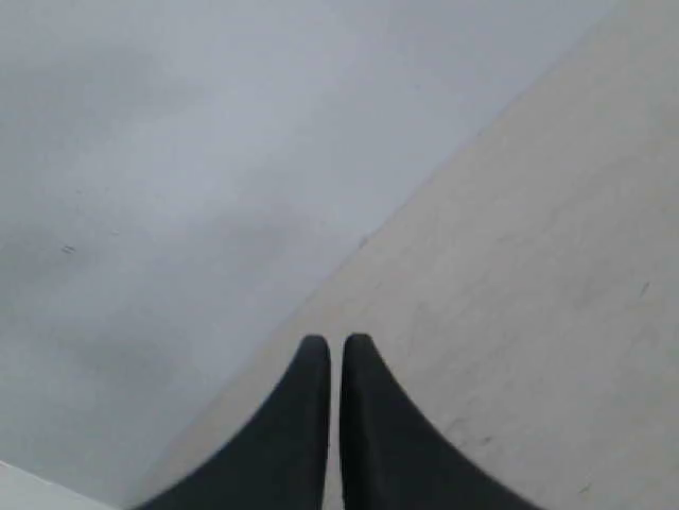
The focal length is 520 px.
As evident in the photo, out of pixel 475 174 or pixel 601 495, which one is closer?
pixel 601 495

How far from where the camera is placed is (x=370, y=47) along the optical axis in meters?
0.585

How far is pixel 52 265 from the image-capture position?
0.736 meters

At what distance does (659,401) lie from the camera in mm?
278

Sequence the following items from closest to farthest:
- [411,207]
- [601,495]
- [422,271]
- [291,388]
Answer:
[291,388], [601,495], [422,271], [411,207]

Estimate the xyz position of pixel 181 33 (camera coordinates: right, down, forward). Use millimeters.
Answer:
(-171, -218, 577)

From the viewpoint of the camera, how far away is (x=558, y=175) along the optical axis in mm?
474

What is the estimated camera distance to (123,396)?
0.879 meters

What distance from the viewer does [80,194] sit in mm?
680

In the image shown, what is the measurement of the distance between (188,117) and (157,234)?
0.177 m

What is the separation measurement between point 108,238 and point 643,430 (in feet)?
2.136

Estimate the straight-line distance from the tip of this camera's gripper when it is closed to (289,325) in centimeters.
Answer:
69.9

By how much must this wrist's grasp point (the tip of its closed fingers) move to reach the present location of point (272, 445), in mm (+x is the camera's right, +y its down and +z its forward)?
(-9, -2, -46)

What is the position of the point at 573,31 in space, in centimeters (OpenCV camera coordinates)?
(26.0, -22.3, 58.4)

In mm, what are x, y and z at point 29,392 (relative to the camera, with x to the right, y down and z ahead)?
(-510, 263, 871)

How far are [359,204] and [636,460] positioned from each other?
0.469 metres

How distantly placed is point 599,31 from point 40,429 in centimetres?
104.1

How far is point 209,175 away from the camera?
2.189 ft

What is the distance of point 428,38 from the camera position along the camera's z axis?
1.906ft

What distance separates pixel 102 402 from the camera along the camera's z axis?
2.906 feet

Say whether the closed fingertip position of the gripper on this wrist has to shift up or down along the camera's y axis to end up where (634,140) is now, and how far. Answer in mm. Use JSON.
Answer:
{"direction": "up", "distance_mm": 105}

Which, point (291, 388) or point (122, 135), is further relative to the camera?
point (122, 135)

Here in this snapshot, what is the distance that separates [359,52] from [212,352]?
0.512m

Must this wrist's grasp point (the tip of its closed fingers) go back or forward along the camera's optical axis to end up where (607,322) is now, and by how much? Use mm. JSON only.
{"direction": "forward", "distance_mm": 215}

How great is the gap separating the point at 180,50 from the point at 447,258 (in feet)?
1.219

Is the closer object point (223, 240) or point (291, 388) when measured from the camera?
point (291, 388)

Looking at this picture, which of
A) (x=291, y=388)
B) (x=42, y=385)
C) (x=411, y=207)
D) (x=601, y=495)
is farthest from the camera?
(x=42, y=385)
